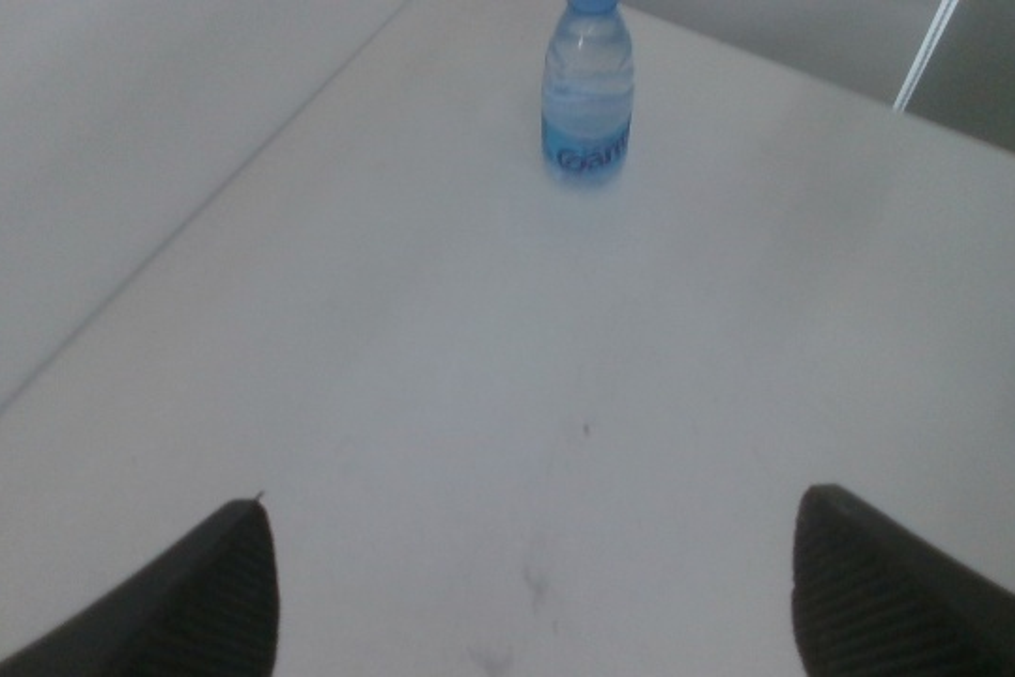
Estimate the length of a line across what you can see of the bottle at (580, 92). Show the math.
Physical size: about 6.0 cm
Edge pixels: (544, 92), (632, 92)
Apparent size = 632 - 544 = 88 px
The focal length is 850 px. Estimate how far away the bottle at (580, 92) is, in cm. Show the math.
Distance = focal length * physical size / apparent size = 850 * 6.0 / 88 = 58.0 cm
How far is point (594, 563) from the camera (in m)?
0.513
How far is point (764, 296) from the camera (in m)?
0.599
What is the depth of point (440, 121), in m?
0.710
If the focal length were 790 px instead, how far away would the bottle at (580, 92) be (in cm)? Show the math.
Distance = focal length * physical size / apparent size = 790 * 6.0 / 88 = 53.9 cm
